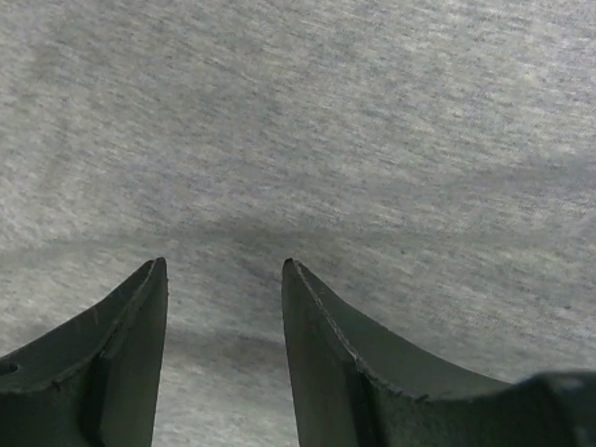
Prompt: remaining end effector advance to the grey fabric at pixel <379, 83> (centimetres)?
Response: About 4.8 centimetres along the axis.

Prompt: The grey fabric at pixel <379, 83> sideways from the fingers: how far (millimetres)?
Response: From here, 47 millimetres right.

